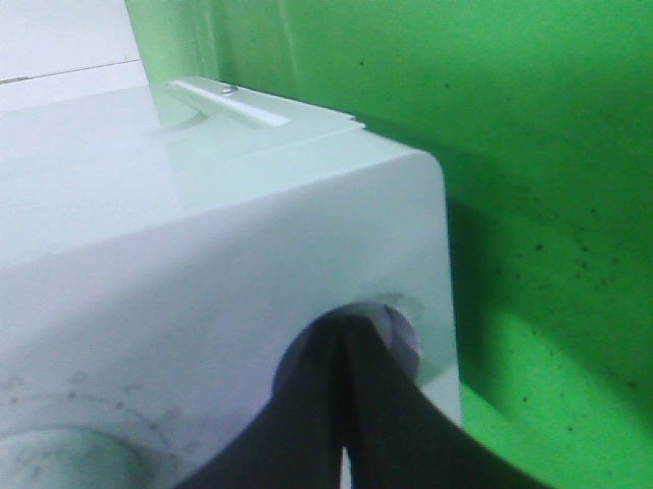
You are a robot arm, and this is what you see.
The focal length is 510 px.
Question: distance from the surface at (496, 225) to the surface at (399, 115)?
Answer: 4.4 cm

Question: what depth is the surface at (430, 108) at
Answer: 13.3 cm

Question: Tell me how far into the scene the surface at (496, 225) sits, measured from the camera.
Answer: 12.3 cm

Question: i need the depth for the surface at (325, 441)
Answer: 7.2 cm

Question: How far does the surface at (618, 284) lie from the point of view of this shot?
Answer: 9.6 cm

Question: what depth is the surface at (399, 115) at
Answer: 14.6 cm

